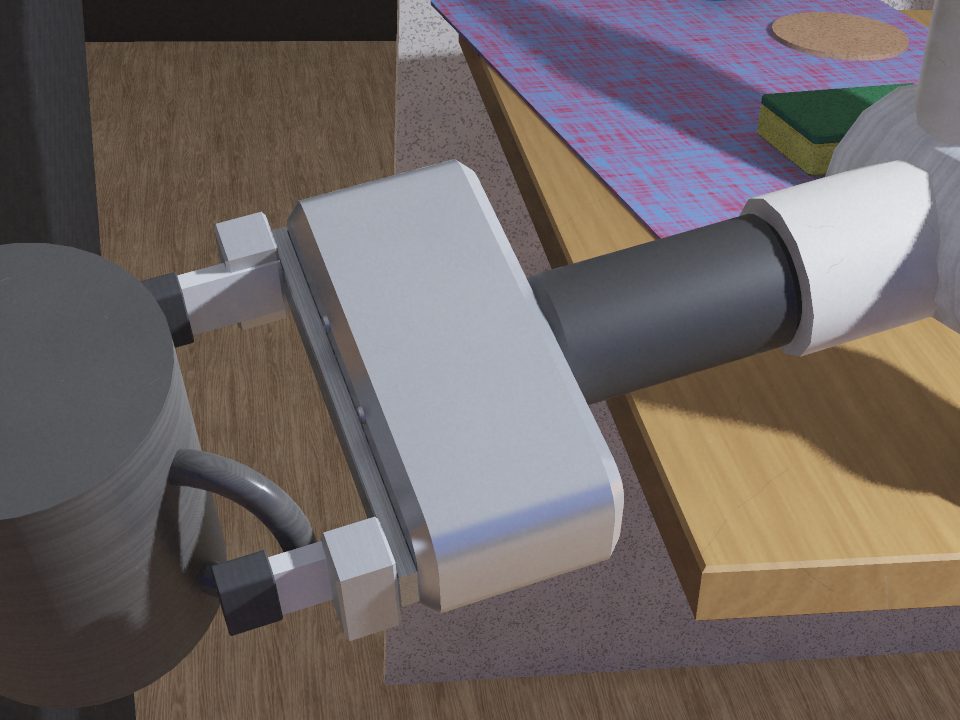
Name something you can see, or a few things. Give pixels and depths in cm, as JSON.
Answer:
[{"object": "mug", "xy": [104, 486], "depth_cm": 40.6}]

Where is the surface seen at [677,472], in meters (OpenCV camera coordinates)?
(0.084, 0.048, 0.702)

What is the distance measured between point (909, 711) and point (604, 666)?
0.37 m

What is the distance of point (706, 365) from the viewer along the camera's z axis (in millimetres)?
495

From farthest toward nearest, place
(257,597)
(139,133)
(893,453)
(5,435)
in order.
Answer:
(139,133), (893,453), (257,597), (5,435)

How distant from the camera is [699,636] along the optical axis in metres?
2.03

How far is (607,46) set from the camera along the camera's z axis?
118.4 cm

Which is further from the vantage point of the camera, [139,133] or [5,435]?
[139,133]

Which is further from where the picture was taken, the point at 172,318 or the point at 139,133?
the point at 139,133

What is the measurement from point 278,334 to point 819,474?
210.7cm

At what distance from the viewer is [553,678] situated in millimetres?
2022

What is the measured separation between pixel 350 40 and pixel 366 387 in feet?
12.23

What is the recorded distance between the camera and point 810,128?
3.226 ft

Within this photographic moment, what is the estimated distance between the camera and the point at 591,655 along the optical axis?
6.630ft

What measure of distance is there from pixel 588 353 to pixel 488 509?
0.211 feet

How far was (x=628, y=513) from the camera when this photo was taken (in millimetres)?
1922

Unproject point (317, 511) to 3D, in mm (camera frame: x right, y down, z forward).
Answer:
(-228, 213, 2310)

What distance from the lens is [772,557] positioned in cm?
65.2
